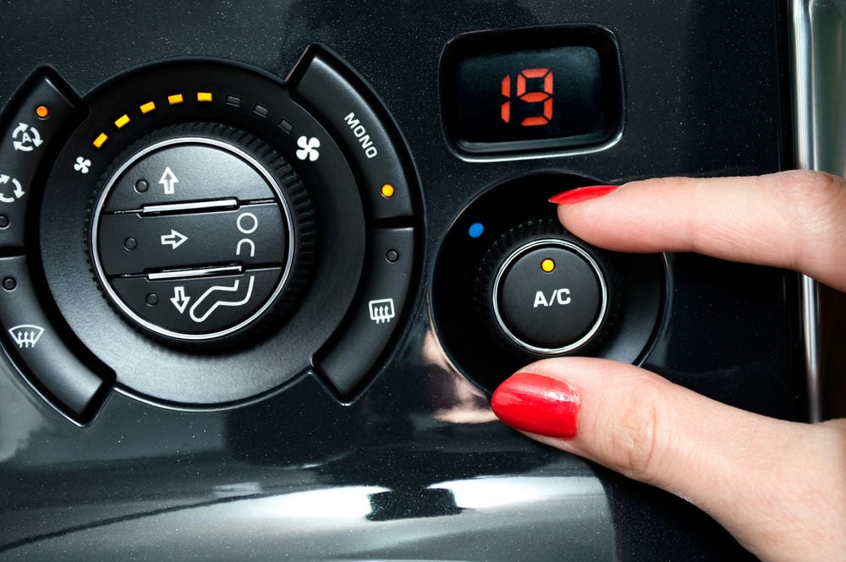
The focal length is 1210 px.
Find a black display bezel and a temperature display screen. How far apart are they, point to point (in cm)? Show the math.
Black display bezel: pixel (533, 42), depth ≈ 22.6 cm
Temperature display screen: pixel (531, 92), depth ≈ 22.6 cm
Difference across the image ≈ 0.9 cm
Depth difference = 22.6 - 22.6 = 0.0 cm
Total distance = √(difference across the image² + depth difference²) = √(0.9² + 0.0²) = 0.9 cm
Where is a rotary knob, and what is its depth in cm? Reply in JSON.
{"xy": [202, 233], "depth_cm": 22.0}
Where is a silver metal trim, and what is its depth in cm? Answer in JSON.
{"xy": [601, 296], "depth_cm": 22.2}
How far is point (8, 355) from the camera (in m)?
0.227
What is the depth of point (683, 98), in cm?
22.5
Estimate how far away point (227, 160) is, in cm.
22.1
